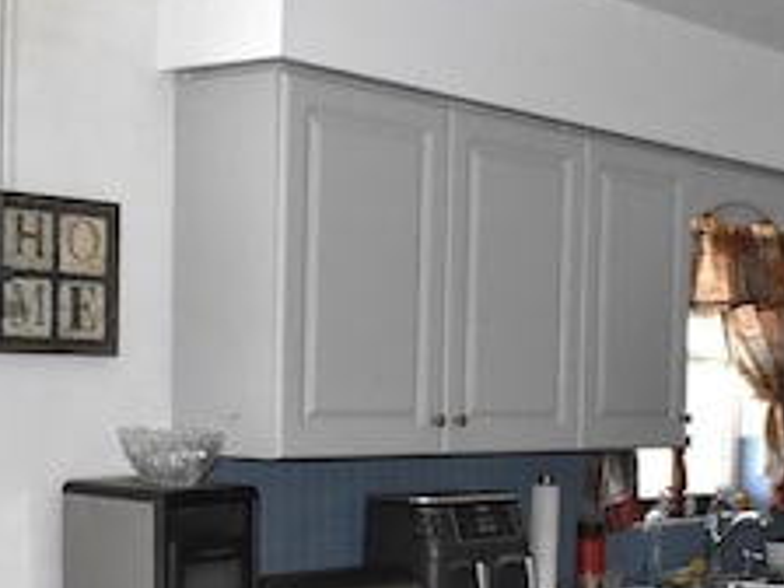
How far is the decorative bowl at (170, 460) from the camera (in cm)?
365.0
